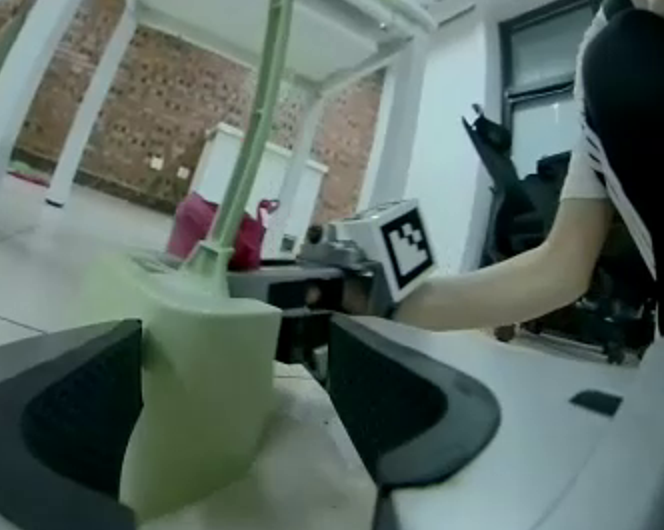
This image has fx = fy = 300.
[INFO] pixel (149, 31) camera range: 175.8 cm.
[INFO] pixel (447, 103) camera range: 266.9 cm.
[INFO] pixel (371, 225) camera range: 24.1 cm.
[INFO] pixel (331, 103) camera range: 301.2 cm.
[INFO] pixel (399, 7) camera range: 58.0 cm.
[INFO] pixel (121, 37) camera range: 60.3 cm.
